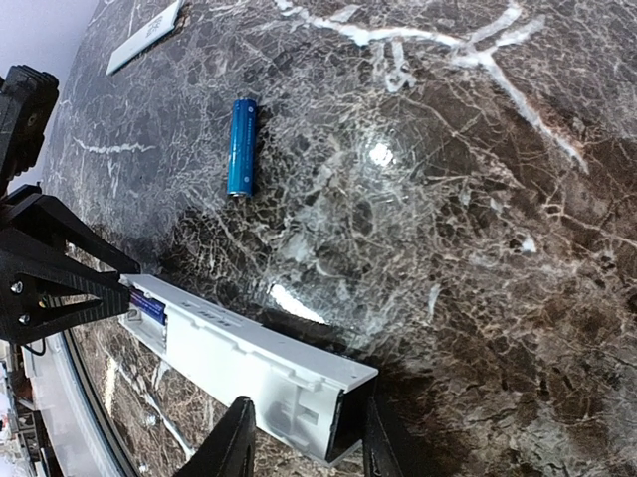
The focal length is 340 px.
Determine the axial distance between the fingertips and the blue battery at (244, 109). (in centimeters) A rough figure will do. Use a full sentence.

Looking down the gripper's axis, the fingertips are behind the blue battery at (244, 109) by 8 centimeters.

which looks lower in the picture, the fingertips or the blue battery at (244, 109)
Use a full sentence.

In the picture, the fingertips appear lower than the blue battery at (244, 109).

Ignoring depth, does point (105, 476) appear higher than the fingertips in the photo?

No.

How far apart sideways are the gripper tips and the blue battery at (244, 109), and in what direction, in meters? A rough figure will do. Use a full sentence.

For the fingers to line up with the blue battery at (244, 109), the hand should shift 0.03 meters to the left.

